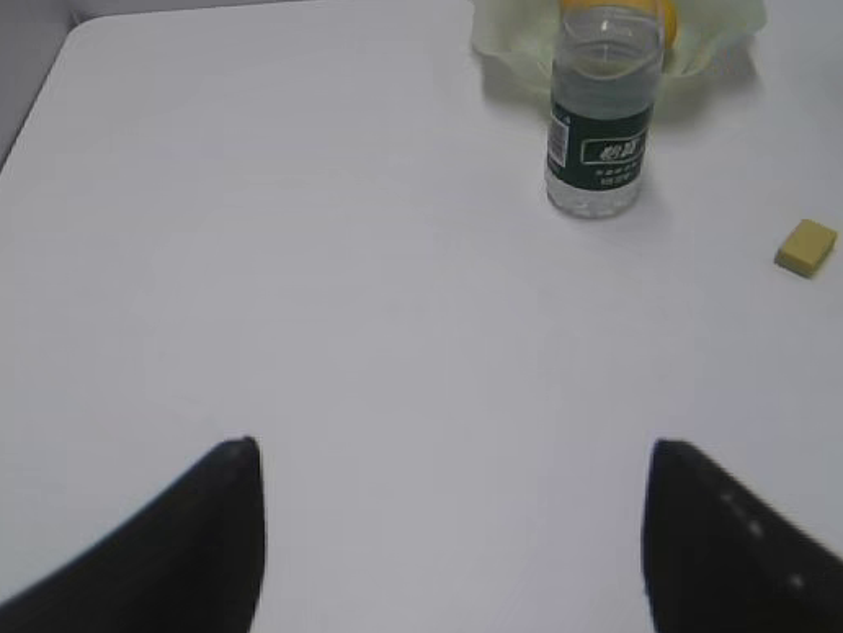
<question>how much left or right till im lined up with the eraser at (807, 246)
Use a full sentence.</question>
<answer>To line the gripper up with the eraser at (807, 246), it needs to move 206 mm right.</answer>
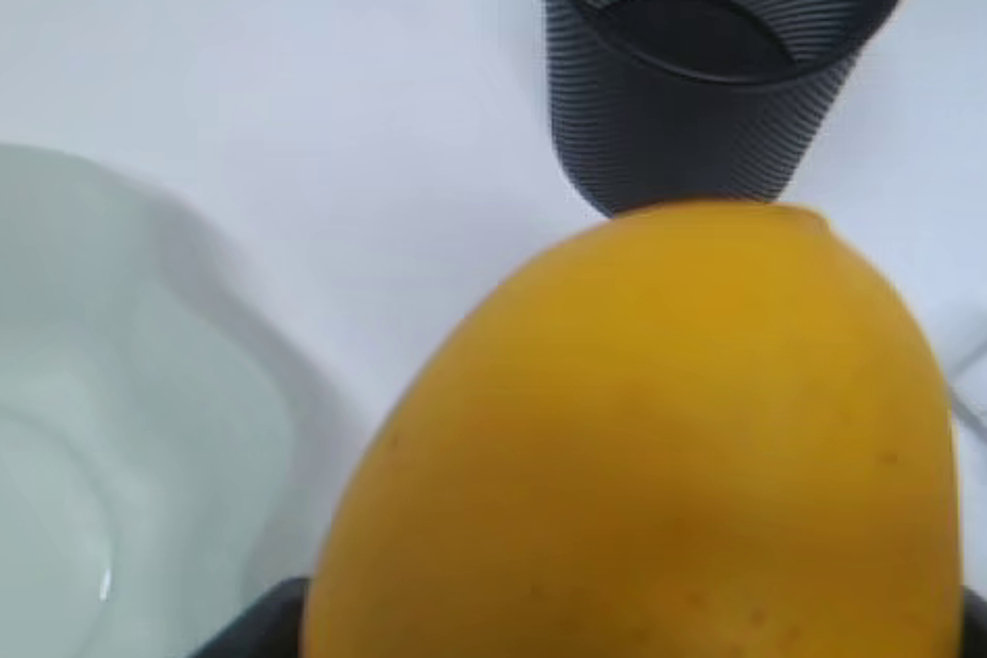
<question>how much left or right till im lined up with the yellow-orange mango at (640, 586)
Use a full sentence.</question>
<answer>To line the gripper up with the yellow-orange mango at (640, 586), it needs to move 1 mm right.</answer>
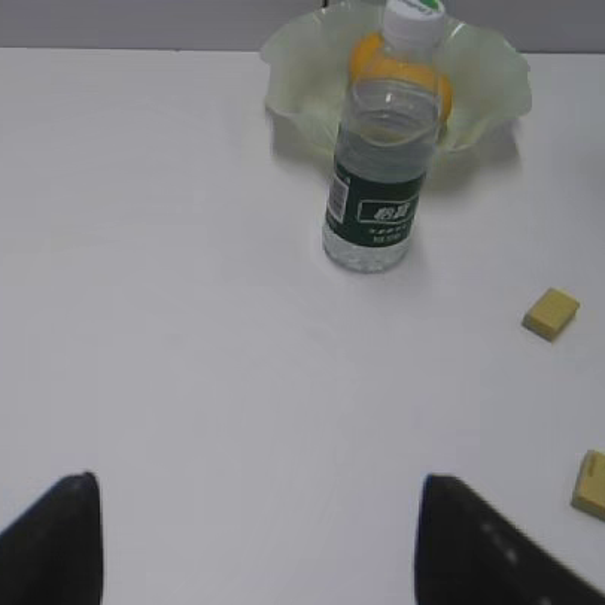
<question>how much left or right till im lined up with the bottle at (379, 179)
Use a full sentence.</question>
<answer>To line the gripper up with the bottle at (379, 179), it needs to move 78 mm right.</answer>
